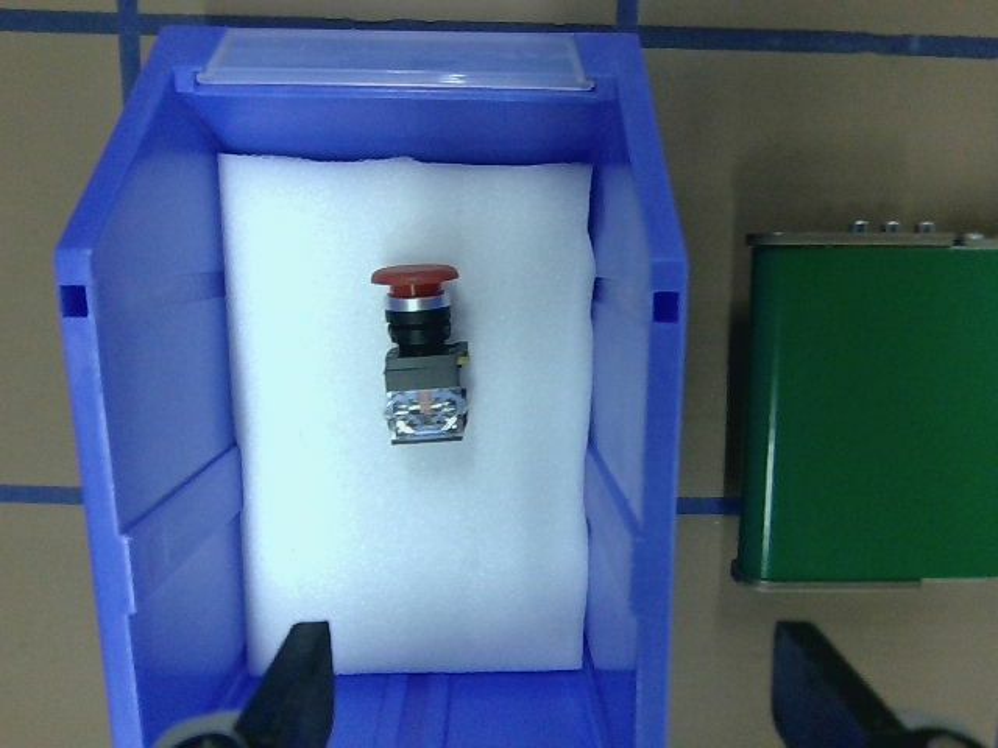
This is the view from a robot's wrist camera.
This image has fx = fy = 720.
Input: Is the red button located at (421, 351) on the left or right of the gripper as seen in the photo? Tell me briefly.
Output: Left.
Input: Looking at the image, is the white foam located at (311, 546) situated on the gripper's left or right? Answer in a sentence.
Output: The answer is left.
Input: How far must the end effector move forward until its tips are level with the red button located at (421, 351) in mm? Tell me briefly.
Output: About 160mm, forward only.
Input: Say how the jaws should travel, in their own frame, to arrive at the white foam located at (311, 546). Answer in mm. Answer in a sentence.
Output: It's 109mm to the left, 49mm down and 193mm forward in the gripper's frame.
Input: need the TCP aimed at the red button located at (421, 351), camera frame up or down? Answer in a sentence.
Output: That's a move up.
